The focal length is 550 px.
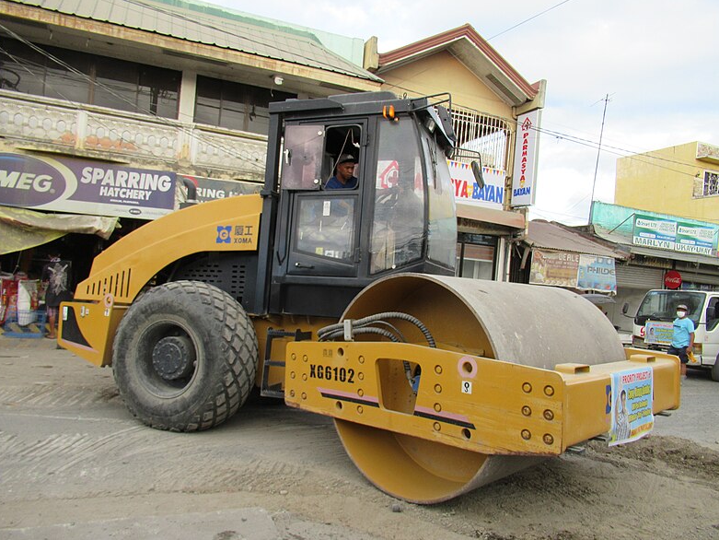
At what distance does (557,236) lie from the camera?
16917 millimetres

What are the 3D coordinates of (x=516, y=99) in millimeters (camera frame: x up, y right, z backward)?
(4473, 4122, -14542)

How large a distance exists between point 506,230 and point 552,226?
5.48 meters

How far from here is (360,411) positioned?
3441mm

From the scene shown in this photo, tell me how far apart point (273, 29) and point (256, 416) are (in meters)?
12.2

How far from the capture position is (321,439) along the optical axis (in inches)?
181

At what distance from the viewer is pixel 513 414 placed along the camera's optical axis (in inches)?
106

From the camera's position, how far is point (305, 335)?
454cm

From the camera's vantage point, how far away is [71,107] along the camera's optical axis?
10.6 m

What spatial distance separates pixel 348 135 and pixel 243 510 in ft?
9.42

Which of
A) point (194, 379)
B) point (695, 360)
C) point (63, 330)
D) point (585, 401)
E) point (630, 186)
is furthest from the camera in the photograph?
point (630, 186)

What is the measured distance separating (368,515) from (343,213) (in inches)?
85.7

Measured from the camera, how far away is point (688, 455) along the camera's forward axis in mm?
4729

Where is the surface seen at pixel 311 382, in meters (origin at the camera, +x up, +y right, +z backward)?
(-0.75, -0.32, -3.70)

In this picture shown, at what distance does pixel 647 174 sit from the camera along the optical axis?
91.4 feet

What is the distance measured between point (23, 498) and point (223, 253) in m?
2.48

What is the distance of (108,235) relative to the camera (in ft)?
33.9

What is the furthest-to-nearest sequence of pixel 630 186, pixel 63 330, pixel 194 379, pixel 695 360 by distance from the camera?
pixel 630 186 > pixel 695 360 > pixel 63 330 > pixel 194 379

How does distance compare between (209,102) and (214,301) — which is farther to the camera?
(209,102)

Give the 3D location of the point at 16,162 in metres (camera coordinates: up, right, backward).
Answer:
(1.96, -6.28, -10.14)

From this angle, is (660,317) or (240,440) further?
(660,317)

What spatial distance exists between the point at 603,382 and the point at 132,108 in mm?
11405
